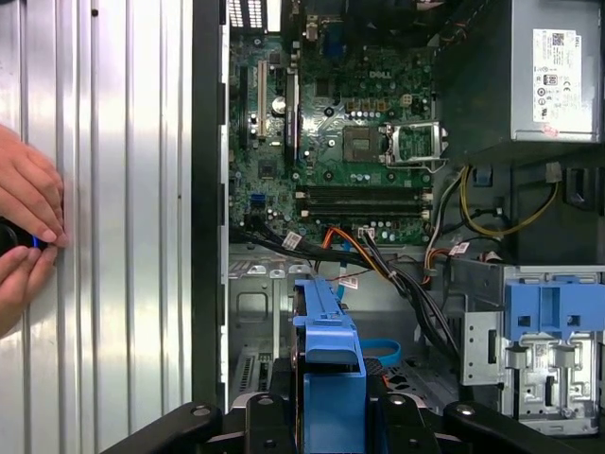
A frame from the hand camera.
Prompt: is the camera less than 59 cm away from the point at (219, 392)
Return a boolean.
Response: True

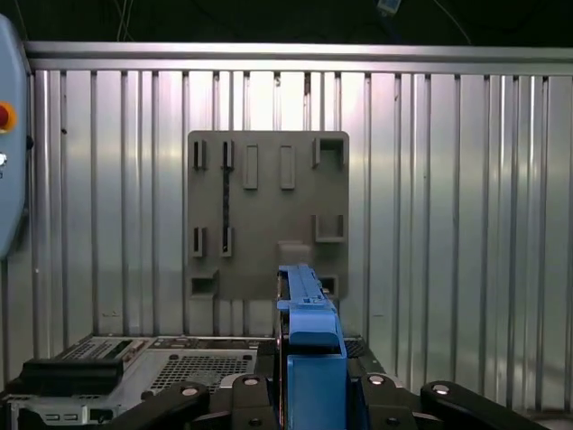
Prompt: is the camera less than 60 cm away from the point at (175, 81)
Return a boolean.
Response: True

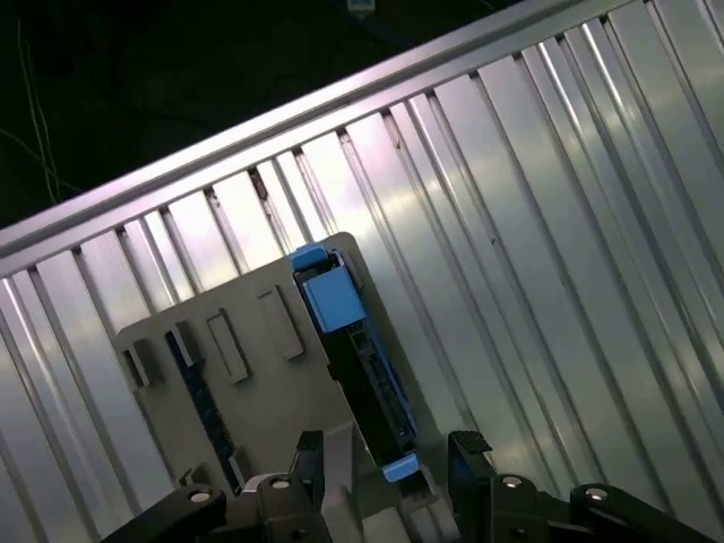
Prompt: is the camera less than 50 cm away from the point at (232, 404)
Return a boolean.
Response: True

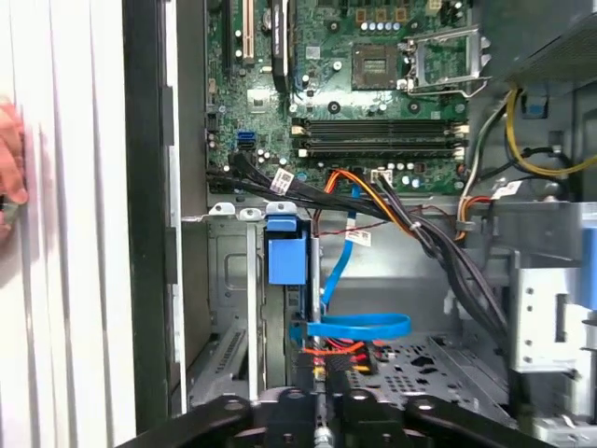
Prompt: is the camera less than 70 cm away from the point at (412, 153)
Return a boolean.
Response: True

